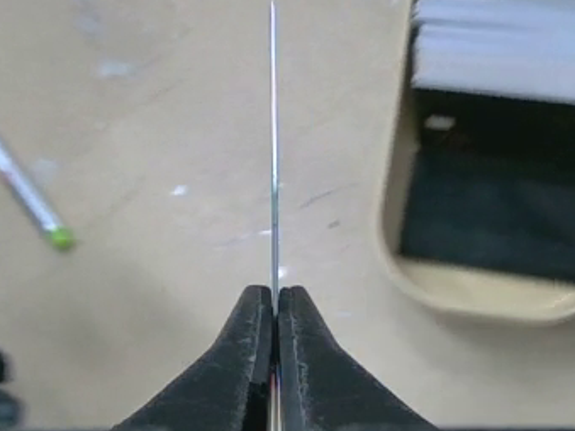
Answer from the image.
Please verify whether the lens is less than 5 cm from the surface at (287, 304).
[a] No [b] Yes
a

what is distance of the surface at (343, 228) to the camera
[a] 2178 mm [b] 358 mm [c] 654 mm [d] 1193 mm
b

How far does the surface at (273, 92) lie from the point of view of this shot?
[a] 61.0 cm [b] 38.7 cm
b

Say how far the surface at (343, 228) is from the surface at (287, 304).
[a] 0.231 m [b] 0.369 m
a

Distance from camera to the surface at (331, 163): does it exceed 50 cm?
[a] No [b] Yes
a

